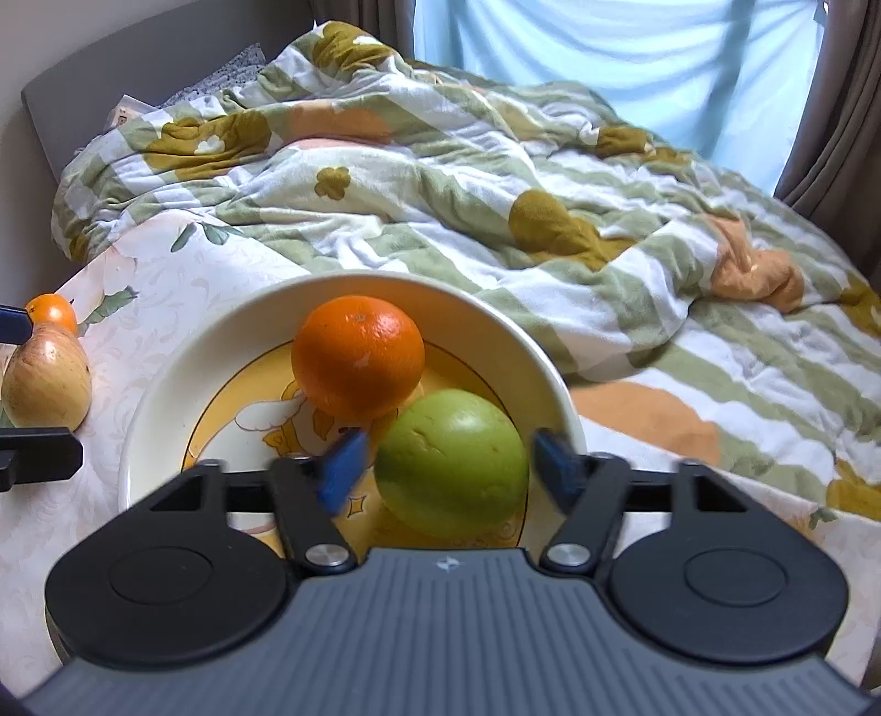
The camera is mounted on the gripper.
the green apple width (real): 4.6 centimetres.
the green apple observed depth: 10.8 centimetres.
Euclidean distance the bowl near (224, 399) to the small orange fruit near (359, 351): 8.6 centimetres.
